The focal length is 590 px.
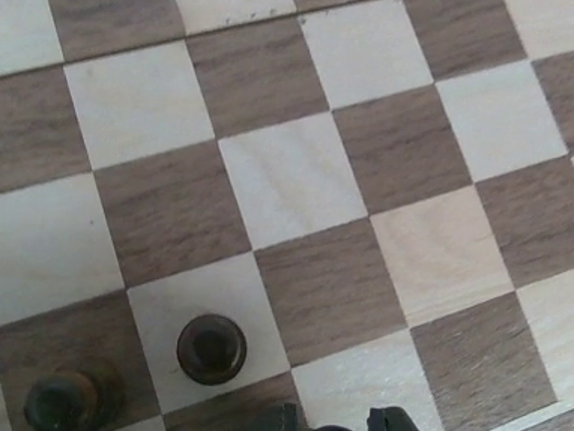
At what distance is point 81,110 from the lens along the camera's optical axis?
0.485 ft

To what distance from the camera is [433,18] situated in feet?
0.54

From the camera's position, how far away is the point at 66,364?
0.436ft

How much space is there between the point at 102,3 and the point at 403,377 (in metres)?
0.12

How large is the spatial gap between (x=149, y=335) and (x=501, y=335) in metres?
0.09

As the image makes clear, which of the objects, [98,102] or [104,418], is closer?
[104,418]

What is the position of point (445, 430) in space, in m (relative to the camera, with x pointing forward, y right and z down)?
(0.137, 0.038, 0.052)

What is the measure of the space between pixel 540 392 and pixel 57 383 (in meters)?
0.11

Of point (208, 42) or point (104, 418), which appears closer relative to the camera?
point (104, 418)

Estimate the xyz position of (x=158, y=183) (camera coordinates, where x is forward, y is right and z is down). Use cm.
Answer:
(14.5, -3.1, -0.8)

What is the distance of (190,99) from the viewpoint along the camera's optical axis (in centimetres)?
15.1

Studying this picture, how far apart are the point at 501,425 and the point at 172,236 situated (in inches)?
3.63

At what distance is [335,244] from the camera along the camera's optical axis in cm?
14.6

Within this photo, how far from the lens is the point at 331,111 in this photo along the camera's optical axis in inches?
6.07

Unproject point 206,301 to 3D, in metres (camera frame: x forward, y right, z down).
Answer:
(0.139, -0.019, 0.020)

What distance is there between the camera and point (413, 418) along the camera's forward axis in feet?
0.45

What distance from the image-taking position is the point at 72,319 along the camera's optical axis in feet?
0.45

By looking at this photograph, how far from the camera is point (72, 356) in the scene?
0.13 m

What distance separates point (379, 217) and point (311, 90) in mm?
38

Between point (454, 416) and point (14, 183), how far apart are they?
11.8cm

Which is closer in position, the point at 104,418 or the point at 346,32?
the point at 104,418
